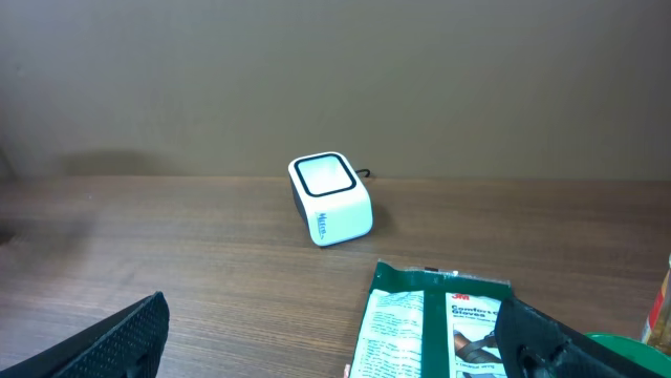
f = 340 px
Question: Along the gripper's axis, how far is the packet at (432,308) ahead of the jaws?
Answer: 16.3 centimetres

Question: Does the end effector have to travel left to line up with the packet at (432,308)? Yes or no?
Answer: No

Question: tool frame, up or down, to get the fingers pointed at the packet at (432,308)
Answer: Down

